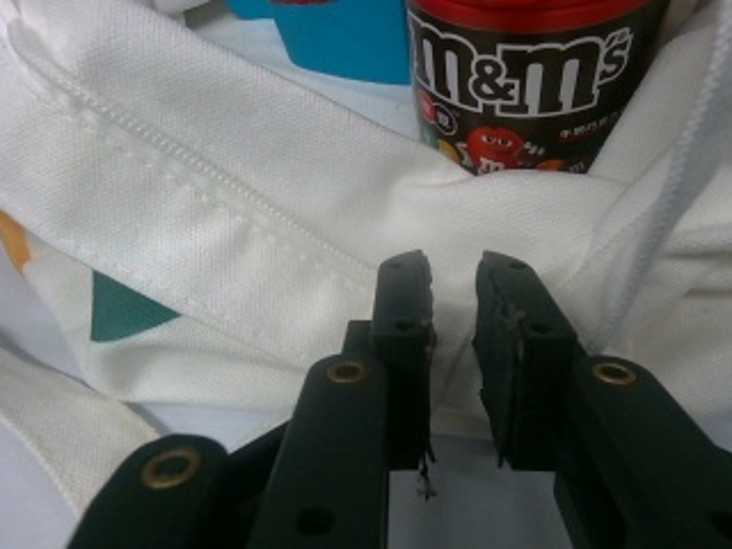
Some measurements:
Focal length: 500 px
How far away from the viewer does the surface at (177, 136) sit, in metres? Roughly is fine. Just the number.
0.11
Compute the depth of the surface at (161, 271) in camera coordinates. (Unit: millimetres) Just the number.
111
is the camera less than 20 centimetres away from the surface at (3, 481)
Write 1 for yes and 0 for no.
1
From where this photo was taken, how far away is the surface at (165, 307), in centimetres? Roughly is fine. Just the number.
12
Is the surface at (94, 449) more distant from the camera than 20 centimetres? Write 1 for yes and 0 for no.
0
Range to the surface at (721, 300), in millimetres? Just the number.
84
